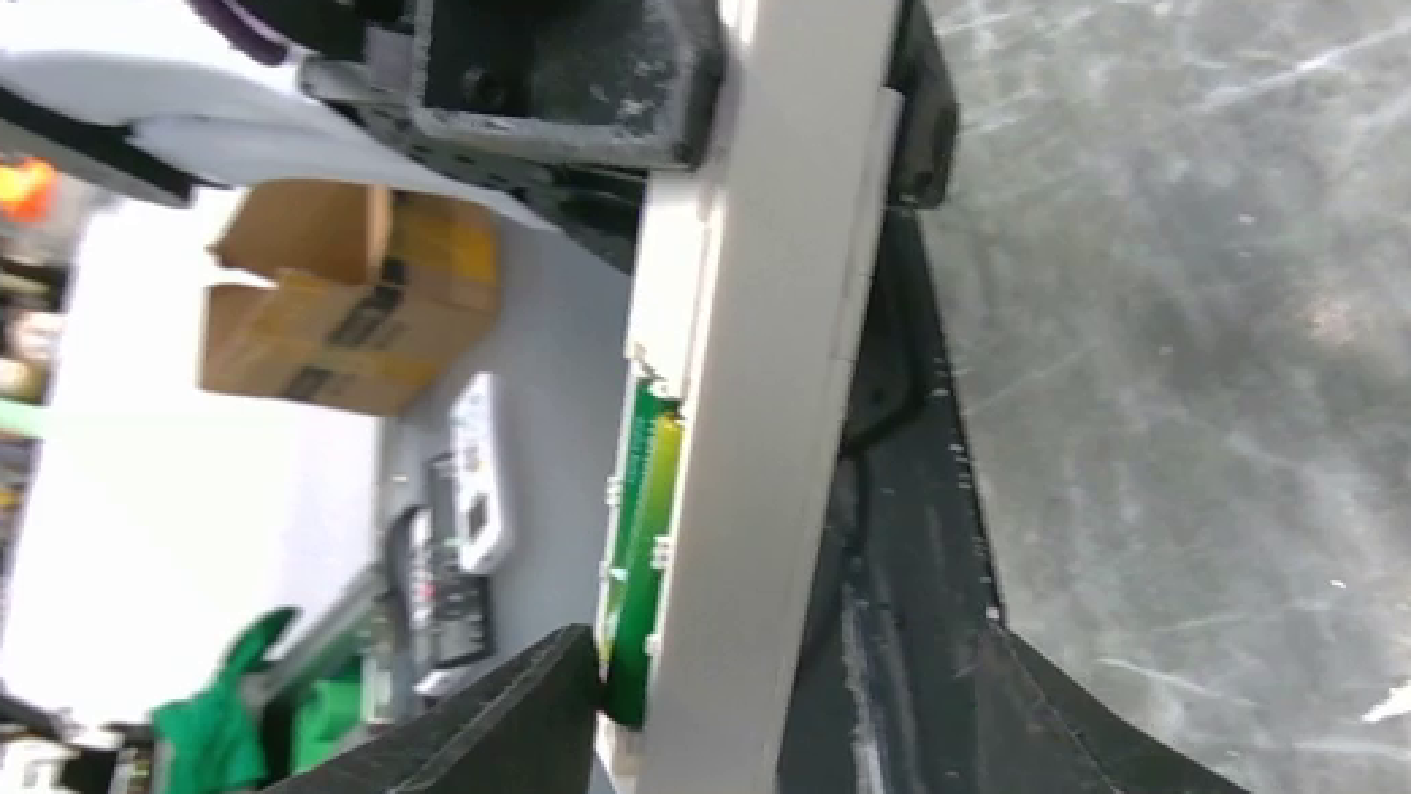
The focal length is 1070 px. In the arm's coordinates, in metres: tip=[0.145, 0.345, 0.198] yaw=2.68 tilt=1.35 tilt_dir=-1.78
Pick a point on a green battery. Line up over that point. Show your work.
Green battery: at (643, 513)
Spot straight below the gripper: (786, 652)
Offset right in the picture ≈ -0.002 m
Offset up in the picture ≈ 0.016 m
Picture right, in the arm's axes = (cos(yaw), sin(yaw)) = (cos(2.68), sin(2.68)) = (-0.895, 0.445)
Picture up, in the arm's axes = (-sin(yaw), cos(yaw)) = (-0.445, -0.895)
Move = offset right × picture right + offset up × picture up = -0.002 × (-0.895, 0.445) + 0.016 × (-0.445, -0.895) = (-0.005, -0.015) m
Goal = tip + move = (0.145, 0.345) + (-0.005, -0.015) = (0.140, 0.330) m
Length of the move = √((-0.005)² + (-0.015)²) = 0.016 m
Lined up before moving (within 0.02 m)? 0.016 < 0.02, so yes
